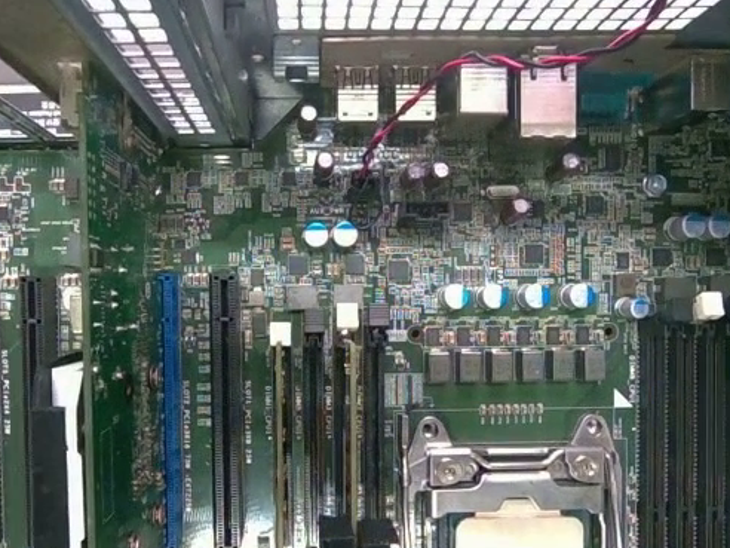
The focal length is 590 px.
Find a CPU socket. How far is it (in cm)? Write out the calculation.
Position in the image: (512, 538)
Opposite edges: (405, 521), (620, 519)
Size in the image = √((620 - 405)² + (521 - 519)²) = 215 px
Real size ≈ 7.2 cm
Depth = focal length · real size / size in the image = 590 · 7.2 / 215 = 19.8 cm
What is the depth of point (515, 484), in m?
0.19
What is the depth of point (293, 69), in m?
0.17
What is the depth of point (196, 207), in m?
0.20
